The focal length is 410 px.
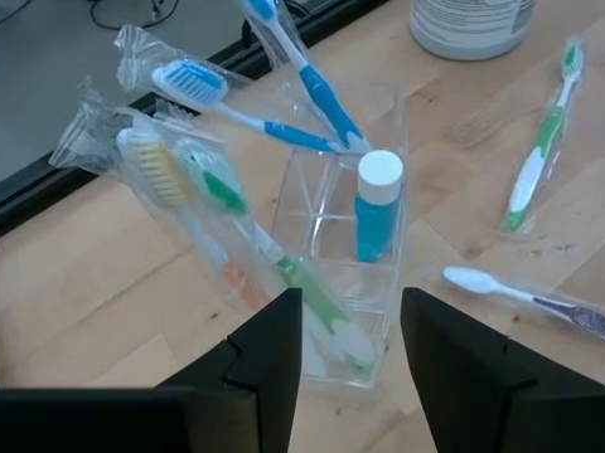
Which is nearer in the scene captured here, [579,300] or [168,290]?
[579,300]

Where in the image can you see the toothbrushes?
(542,139)

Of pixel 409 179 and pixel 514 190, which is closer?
pixel 514 190

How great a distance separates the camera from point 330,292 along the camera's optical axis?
18.9cm

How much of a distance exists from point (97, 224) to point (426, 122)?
28.1 centimetres

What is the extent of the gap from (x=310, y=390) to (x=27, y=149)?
178.5 cm

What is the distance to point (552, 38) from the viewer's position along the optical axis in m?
0.36

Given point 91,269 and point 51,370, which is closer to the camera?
point 51,370

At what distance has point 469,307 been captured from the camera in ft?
0.85

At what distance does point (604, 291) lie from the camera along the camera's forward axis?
25.0 centimetres

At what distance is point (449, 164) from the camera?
0.31 m

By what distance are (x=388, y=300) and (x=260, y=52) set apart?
25.8 cm

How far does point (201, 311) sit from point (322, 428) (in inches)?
4.41

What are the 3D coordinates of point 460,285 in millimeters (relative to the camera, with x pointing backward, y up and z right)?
(-255, -37, 100)

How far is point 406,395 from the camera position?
0.24m

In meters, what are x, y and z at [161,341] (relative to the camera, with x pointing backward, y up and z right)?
(-0.279, -0.079, -0.096)

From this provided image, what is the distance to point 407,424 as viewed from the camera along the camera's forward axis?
0.764 ft

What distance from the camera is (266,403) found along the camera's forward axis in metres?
0.06
